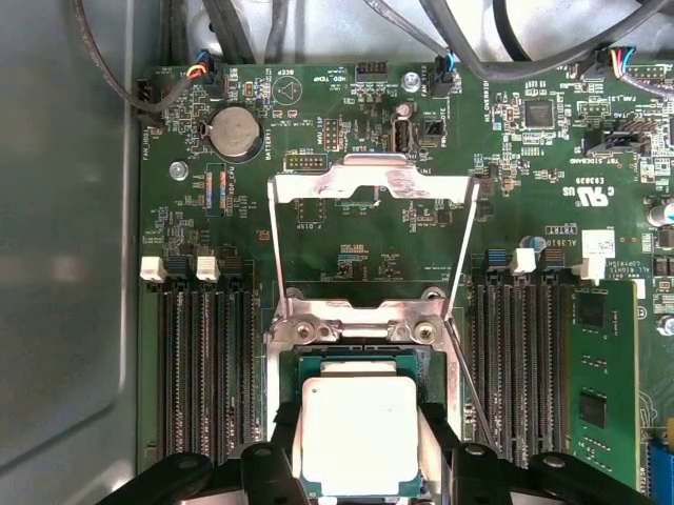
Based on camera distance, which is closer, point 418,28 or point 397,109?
point 397,109

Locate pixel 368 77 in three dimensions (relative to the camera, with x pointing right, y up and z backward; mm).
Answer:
(14, 72, -167)

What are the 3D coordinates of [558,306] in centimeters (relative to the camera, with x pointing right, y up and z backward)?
(8.6, -1.9, -15.9)

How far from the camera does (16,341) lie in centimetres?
10.9

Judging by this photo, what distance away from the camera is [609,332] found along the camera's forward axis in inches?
5.48

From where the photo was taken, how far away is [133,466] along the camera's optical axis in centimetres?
16.6

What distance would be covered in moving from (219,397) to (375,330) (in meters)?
0.07

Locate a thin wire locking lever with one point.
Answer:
(473, 390)

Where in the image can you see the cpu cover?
(371, 182)

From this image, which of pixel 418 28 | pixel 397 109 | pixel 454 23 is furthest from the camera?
pixel 418 28

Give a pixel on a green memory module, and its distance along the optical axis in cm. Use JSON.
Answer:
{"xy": [602, 368], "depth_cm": 14.1}

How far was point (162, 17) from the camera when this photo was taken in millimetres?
184

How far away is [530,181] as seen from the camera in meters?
0.17

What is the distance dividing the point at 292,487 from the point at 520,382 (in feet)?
0.35

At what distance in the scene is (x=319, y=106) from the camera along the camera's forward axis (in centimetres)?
17.0

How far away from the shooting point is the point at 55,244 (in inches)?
4.86

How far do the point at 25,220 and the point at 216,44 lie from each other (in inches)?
4.60

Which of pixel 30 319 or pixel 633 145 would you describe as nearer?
pixel 30 319

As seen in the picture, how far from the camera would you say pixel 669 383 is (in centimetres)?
16.3

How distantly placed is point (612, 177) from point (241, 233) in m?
0.15

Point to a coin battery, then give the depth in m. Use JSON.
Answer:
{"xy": [233, 130], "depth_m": 0.164}
